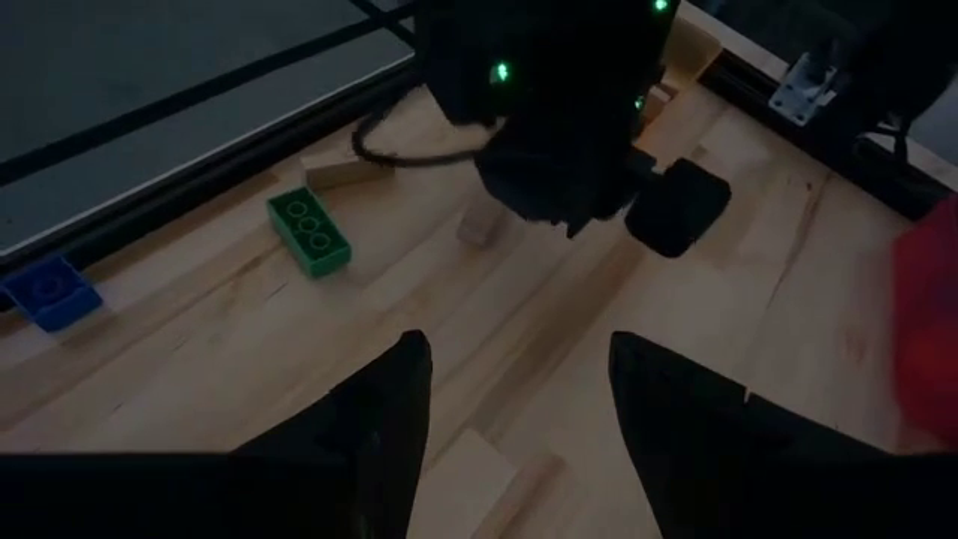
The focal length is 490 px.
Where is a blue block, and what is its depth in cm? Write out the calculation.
Pixel: (54, 297)
Opposite edges: (30, 267), (75, 321)
Apparent span = √((75 - 30)² + (321 - 267)²) = 70 px
Physical span ≈ 3.8 cm
Depth = focal length × physical span / apparent span = 490 × 3.8 / 70 = 26.6 cm
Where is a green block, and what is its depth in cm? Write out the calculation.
Pixel: (318, 244)
Opposite edges: (284, 195), (334, 270)
Apparent span = √((334 - 284)² + (270 - 195)²) = 90 px
Physical span ≈ 6.8 cm
Depth = focal length × physical span / apparent span = 490 × 6.8 / 90 = 37.0 cm
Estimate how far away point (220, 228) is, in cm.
34.7
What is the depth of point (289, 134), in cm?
39.1
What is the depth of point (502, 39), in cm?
20.2
